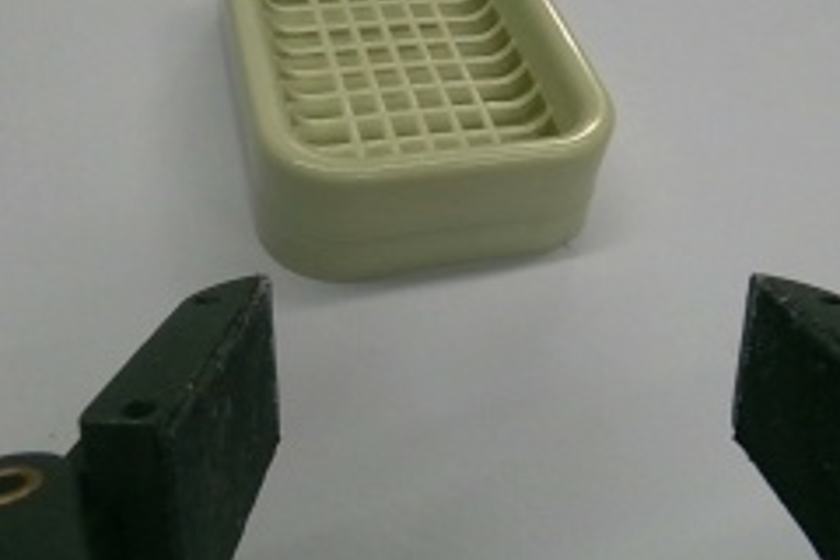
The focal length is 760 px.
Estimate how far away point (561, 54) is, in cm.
19.5
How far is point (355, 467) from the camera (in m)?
0.155
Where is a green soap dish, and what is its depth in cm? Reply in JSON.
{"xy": [425, 99], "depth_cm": 20.5}
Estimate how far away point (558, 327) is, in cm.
18.1
